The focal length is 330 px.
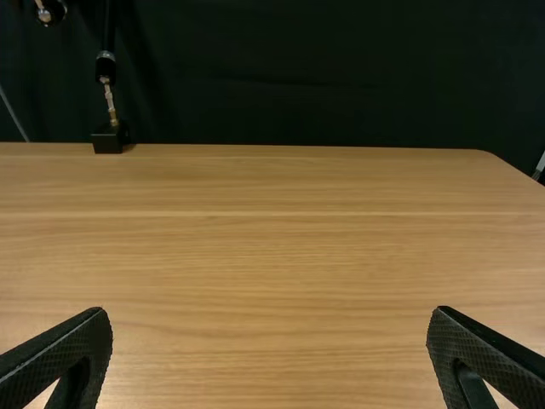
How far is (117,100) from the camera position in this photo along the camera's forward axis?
68.2cm

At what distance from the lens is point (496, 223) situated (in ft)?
1.38

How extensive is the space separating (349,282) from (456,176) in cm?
33.3

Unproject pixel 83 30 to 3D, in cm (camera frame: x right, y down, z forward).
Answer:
(-33.2, -31.8, 58.9)

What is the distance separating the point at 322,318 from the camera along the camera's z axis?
0.930ft

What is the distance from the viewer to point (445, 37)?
62.6 cm

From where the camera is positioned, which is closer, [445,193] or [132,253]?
[132,253]

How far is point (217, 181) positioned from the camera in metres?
0.49

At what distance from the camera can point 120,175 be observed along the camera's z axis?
0.50 metres

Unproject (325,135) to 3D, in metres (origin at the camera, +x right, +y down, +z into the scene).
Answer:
(0.128, -0.156, 0.724)

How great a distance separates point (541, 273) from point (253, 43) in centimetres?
57.3

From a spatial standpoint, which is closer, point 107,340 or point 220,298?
point 107,340

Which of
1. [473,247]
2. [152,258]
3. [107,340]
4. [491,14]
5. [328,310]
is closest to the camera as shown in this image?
[107,340]

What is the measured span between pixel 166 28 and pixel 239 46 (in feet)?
0.46

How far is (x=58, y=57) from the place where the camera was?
0.61 meters

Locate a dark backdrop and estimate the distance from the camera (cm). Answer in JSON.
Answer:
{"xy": [297, 77], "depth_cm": 66.2}

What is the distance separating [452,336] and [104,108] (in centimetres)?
72.6

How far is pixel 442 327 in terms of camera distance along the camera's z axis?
87 millimetres
